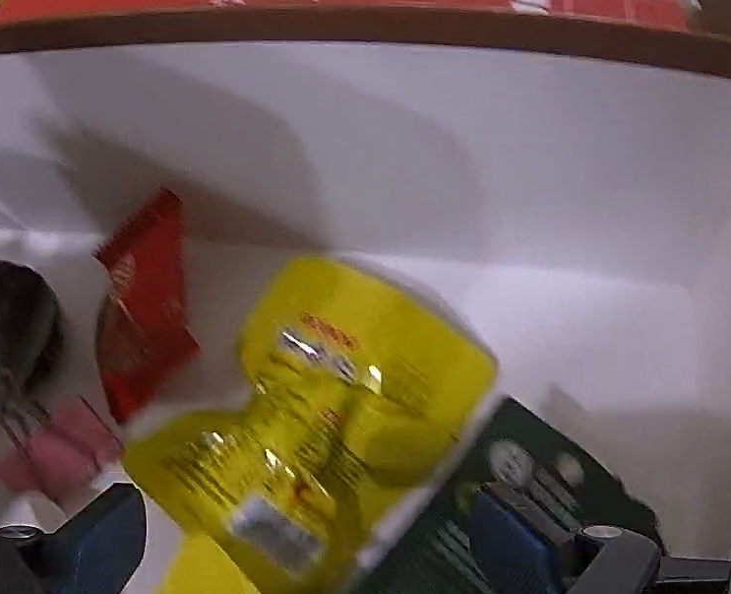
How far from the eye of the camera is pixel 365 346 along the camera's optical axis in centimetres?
23.8

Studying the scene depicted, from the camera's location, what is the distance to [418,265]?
0.27m

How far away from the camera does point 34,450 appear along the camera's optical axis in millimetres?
229

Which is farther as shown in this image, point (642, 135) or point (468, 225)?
point (468, 225)

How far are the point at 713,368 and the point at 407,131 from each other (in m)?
0.13

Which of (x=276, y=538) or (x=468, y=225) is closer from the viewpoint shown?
(x=276, y=538)

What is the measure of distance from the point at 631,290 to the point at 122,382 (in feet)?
0.61

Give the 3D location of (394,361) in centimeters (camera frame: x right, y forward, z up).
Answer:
(0.9, 23.8, -2.1)

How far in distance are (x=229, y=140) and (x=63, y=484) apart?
12.9 centimetres

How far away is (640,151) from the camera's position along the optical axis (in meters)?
0.20

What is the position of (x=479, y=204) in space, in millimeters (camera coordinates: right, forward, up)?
(38, 238, 30)

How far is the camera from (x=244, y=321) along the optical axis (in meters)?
0.27

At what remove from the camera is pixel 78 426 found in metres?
0.23

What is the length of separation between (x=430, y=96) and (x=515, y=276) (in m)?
0.09

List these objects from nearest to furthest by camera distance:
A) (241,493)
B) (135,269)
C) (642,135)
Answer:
(642,135) → (241,493) → (135,269)

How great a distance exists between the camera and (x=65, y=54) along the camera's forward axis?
0.20 metres

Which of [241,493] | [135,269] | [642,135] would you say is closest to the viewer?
[642,135]

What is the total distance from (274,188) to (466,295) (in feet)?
0.26

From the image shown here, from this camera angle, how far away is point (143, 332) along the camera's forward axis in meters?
0.23

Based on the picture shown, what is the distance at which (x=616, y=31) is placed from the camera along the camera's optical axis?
17.2 cm

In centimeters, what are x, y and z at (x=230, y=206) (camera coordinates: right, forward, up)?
(-4.8, 25.9, 3.2)

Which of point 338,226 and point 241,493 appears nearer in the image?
point 241,493

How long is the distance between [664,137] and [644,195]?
2.7 cm
